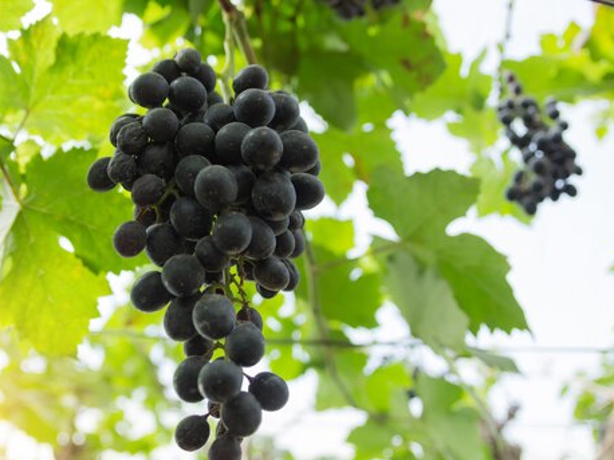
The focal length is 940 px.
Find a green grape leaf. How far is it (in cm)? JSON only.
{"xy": [46, 286], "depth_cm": 49.6}
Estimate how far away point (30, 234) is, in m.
0.50
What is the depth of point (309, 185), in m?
0.38
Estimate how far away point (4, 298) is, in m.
0.50
